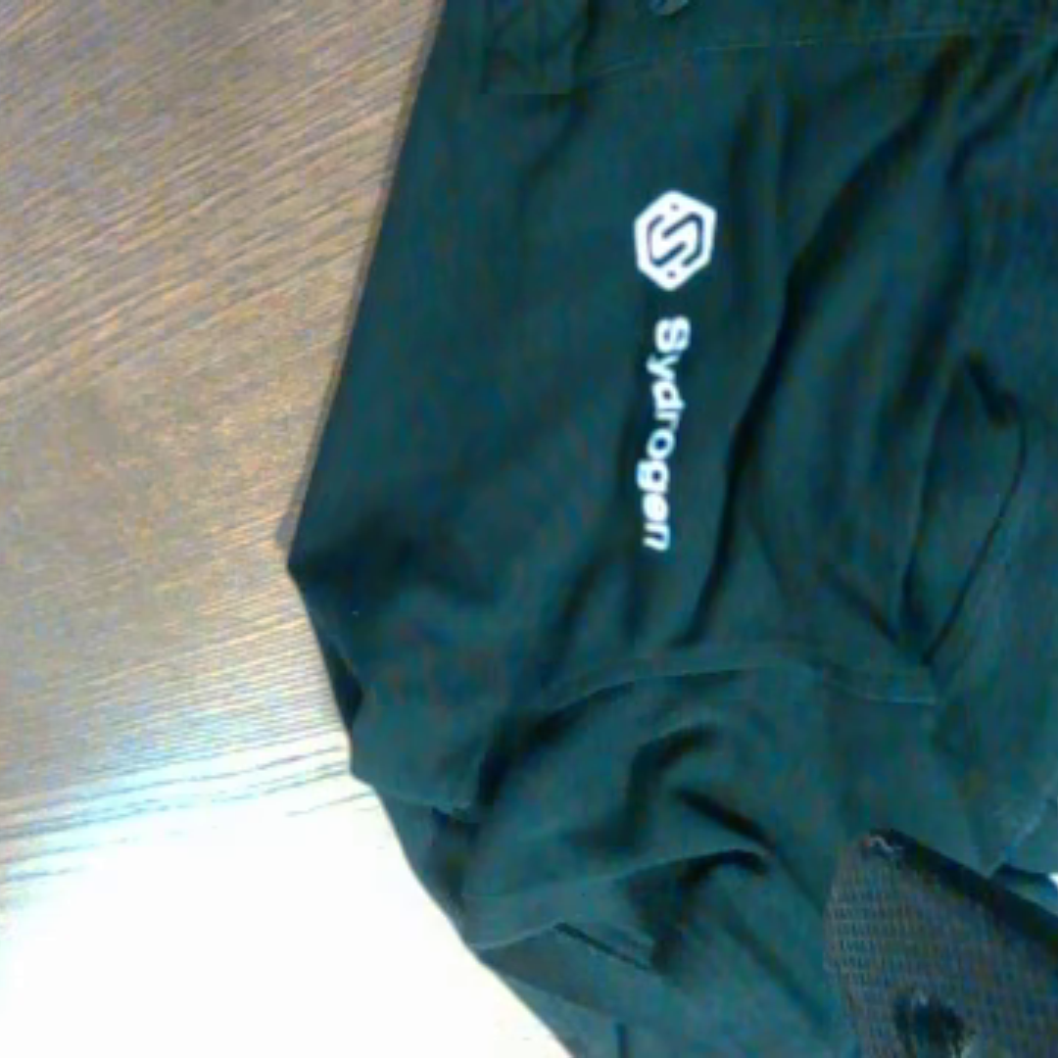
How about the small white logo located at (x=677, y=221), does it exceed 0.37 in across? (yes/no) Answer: yes
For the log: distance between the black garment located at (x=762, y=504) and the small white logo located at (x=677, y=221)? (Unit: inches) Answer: 3.0 in
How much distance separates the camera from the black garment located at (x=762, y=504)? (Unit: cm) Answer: 24.1 cm
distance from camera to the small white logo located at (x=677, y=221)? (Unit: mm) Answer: 245 mm
